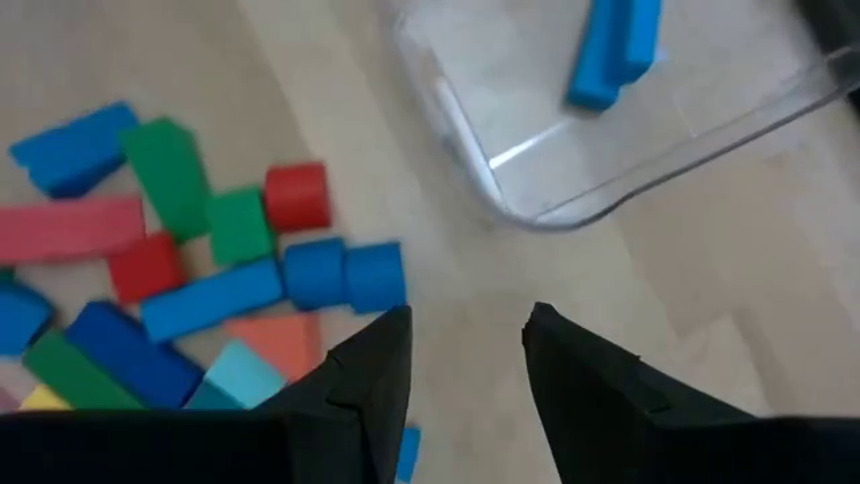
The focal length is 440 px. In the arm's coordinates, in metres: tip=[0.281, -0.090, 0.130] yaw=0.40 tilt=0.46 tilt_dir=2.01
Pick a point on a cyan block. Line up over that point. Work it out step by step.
Cyan block: pixel (239, 374)
Where the gripper would land: (456, 301)
Offset right in the image ≈ -0.112 m
Offset up in the image ≈ -0.037 m
Image right, in the arm's axes = (cos(yaw), sin(yaw)) = (cos(0.40), sin(0.40)) = (0.921, 0.389)
Image up, in the arm's axes = (-sin(yaw), cos(yaw)) = (-0.389, 0.921)
Move = offset right × image right + offset up × image up = -0.112 × (0.921, 0.389) + (-0.037) × (-0.389, 0.921) = (-0.089, -0.078) m
New position = tip + move = (0.281, -0.090) + (-0.089, -0.078) = (0.192, -0.168) m
Length of the move = √((-0.089)² + (-0.078)²) = 0.118 m
Lined up to begin with (within 0.02 m)? 0.118 ≥ 0.02, so no
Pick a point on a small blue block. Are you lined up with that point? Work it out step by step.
Small blue block: pixel (315, 257)
Where the gripper would land: (456, 301)
Offset right in the image ≈ -0.074 m
Offset up in the image ≈ 0.024 m
Image right, in the arm's axes = (cos(yaw), sin(yaw)) = (cos(0.40), sin(0.40)) = (0.921, 0.389)
Image up, in the arm's axes = (-sin(yaw), cos(yaw)) = (-0.389, 0.921)
Move = offset right × image right + offset up × image up = -0.074 × (0.921, 0.389) + 0.024 × (-0.389, 0.921) = (-0.077, -0.007) m
New position = tip + move = (0.281, -0.090) + (-0.077, -0.007) = (0.204, -0.097) m
Length of the move = √((-0.077)² + (-0.007)²) = 0.077 m
Lined up (within 0.02 m)? 0.077 ≥ 0.02, so no
